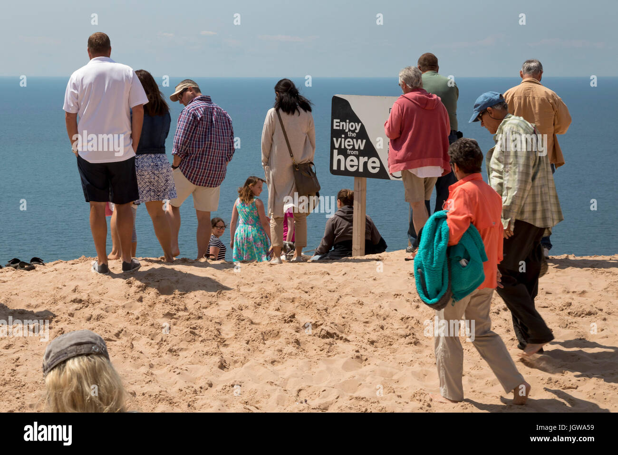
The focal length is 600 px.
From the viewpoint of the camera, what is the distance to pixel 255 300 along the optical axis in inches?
228

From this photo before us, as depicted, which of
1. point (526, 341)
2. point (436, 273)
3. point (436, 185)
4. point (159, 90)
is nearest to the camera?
point (436, 273)

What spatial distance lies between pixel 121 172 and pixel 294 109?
7.01 feet

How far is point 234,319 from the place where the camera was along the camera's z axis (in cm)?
545

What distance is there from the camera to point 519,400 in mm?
4090

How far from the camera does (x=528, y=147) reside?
434 cm

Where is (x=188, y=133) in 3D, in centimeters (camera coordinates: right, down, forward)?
(-137, -106, 682)

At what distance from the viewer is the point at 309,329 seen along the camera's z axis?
537cm

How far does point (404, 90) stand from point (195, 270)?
296cm

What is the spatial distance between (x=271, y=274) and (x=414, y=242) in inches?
71.6

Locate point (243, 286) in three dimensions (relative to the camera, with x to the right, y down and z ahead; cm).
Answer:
(-66, 60, 607)

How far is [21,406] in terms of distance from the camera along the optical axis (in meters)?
3.97

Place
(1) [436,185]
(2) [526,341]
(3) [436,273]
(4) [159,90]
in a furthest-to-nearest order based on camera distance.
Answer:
(1) [436,185] > (4) [159,90] > (2) [526,341] > (3) [436,273]

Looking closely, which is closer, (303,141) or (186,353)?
(186,353)

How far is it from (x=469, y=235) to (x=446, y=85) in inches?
147

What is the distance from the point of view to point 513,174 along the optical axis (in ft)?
14.4

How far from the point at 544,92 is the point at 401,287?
8.63 feet

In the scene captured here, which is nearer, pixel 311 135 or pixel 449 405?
pixel 449 405

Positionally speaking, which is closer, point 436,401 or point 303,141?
point 436,401

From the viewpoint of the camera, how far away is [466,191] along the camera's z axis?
151 inches

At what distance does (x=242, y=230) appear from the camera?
8.12 meters

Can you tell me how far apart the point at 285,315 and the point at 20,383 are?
7.40 feet

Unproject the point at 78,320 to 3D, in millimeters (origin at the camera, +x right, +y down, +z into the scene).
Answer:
(-2018, 808, 5258)
